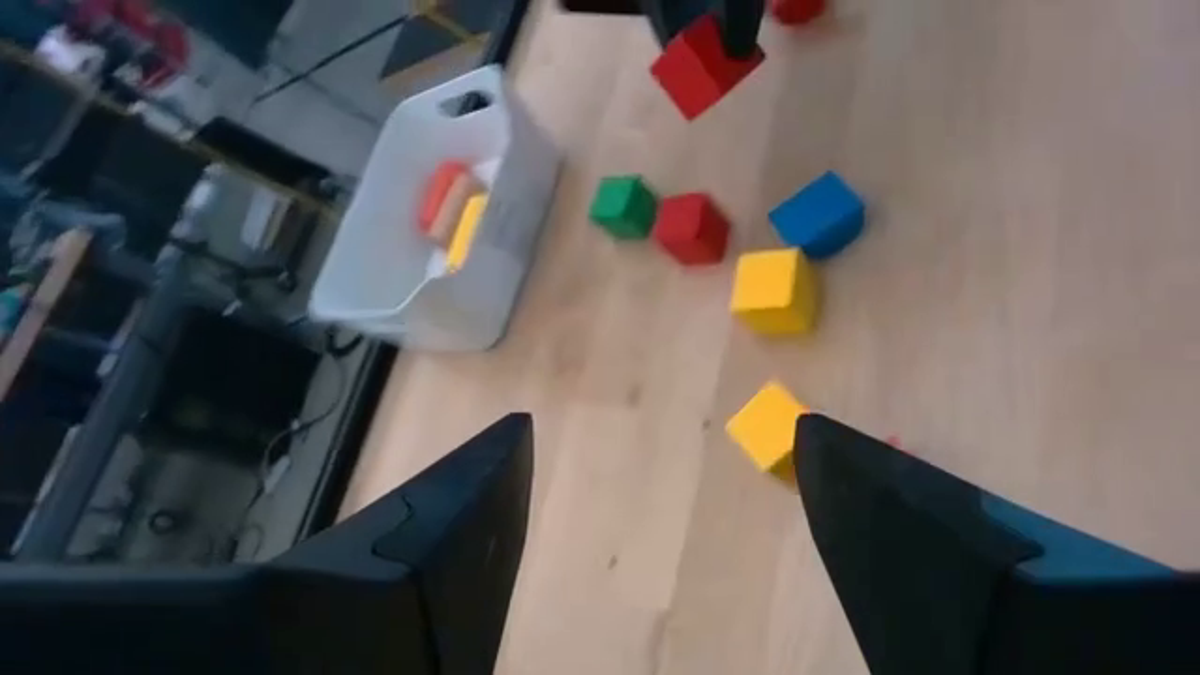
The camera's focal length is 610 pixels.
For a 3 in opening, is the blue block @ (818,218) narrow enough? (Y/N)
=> Y
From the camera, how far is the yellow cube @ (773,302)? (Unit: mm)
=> 280 mm, roughly.
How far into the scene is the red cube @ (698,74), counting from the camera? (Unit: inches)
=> Its depth is about 6.0 in.
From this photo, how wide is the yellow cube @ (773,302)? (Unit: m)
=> 0.040 m, roughly.
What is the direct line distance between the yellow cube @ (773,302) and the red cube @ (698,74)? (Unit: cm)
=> 14.8 cm
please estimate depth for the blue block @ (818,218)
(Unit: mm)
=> It's about 293 mm away.
